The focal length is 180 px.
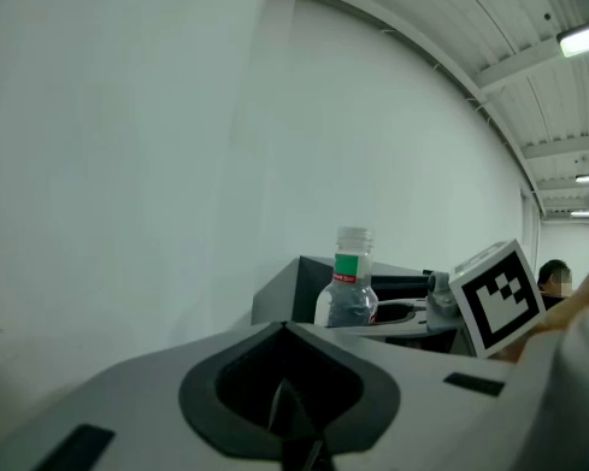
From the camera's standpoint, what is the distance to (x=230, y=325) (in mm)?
577

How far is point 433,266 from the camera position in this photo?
3.242 feet

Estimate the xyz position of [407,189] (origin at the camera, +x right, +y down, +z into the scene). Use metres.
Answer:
(0.612, -0.244, 0.894)

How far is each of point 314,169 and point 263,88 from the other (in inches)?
15.69

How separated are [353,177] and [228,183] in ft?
1.77

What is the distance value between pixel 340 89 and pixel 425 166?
666 millimetres

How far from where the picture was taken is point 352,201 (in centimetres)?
78.6

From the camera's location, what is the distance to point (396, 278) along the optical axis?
0.43 meters

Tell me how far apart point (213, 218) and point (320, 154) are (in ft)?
1.66

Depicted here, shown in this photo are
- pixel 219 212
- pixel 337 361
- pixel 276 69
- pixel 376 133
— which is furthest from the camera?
pixel 376 133

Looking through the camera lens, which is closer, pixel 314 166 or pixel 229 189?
pixel 229 189

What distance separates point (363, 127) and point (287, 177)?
1.615 ft

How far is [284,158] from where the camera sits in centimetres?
68.4

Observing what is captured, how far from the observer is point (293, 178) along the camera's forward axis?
0.70 meters

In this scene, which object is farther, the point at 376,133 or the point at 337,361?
the point at 376,133

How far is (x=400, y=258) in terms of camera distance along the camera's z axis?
0.89m

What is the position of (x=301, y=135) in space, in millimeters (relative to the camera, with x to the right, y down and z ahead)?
(35, -416, 702)

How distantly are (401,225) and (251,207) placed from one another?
0.76 m

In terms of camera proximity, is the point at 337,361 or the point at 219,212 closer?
the point at 337,361

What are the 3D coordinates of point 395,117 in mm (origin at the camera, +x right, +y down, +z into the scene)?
(587, -667, 870)

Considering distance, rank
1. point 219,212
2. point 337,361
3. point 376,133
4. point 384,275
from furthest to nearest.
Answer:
1. point 376,133
2. point 219,212
3. point 384,275
4. point 337,361

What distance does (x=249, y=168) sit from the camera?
0.59 meters

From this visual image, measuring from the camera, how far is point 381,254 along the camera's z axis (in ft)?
2.78
